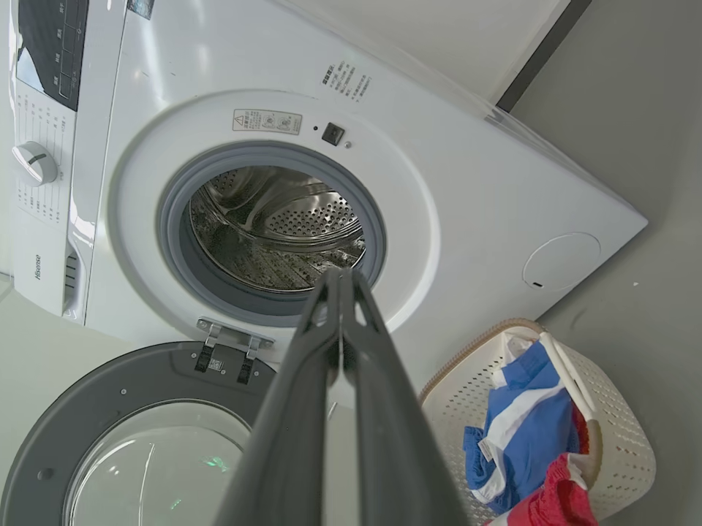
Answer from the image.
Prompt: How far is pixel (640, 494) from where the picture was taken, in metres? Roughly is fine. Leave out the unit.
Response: 0.41

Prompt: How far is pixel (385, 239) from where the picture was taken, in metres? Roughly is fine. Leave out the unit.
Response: 0.54

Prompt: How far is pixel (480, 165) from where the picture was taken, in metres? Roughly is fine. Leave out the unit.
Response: 0.45

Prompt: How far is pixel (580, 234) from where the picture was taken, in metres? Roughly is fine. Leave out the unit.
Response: 0.52

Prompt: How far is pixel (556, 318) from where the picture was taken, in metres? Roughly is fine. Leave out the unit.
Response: 0.63

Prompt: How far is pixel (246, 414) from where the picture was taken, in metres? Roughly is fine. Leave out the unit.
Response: 0.60

